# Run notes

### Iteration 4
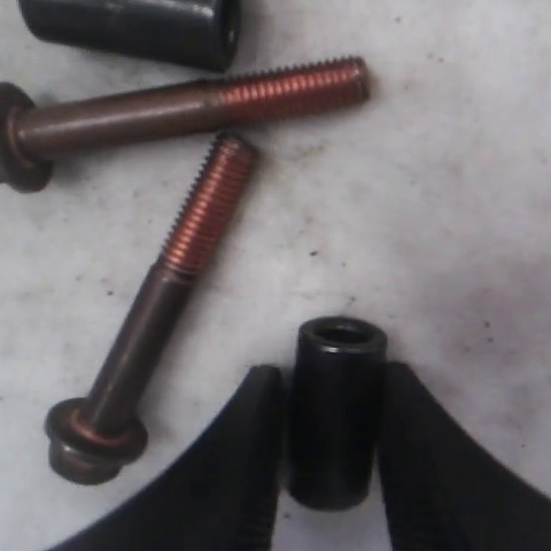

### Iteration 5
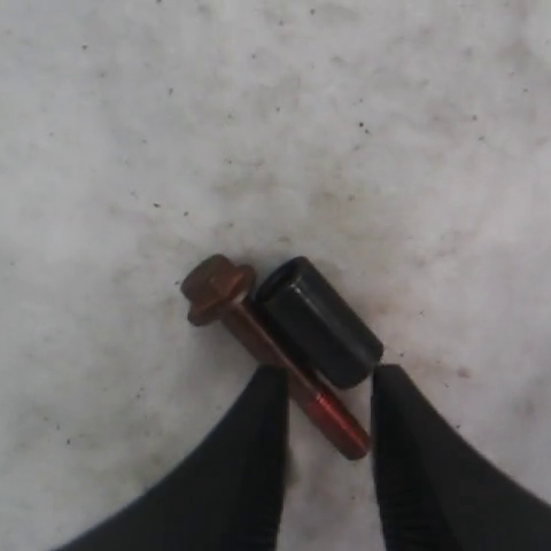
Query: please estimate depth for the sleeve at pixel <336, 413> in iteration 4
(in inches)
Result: Approx. 4.1 inches.
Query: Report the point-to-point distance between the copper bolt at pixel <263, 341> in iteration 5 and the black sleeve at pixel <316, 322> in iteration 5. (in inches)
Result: Approx. 0.6 inches.
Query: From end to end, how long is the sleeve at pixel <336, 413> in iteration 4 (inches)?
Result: Approx. 1.4 inches.
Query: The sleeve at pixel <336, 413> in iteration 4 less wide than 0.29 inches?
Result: No.
